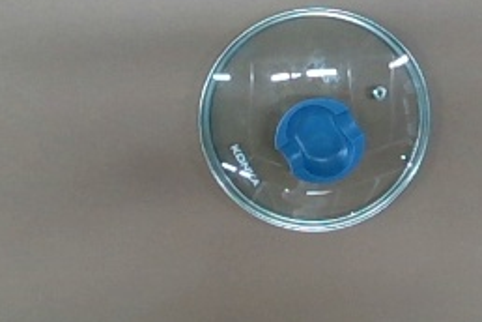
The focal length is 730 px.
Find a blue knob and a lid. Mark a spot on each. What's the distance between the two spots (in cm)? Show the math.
Blue knob: at (318, 137), depth ≈ 49.3 cm
Lid: at (314, 100), depth ≈ 49.3 cm
Gap in the image plane ≈ 2.6 cm
Depth gap = 49.3 - 49.3 = 0.0 cm
Total distance = √(gap in the image plane² + depth gap²) = √(2.6² + 0.0²) = 2.6 cm
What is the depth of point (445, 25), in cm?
52.7
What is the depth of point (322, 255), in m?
0.570
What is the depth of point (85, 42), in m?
0.530
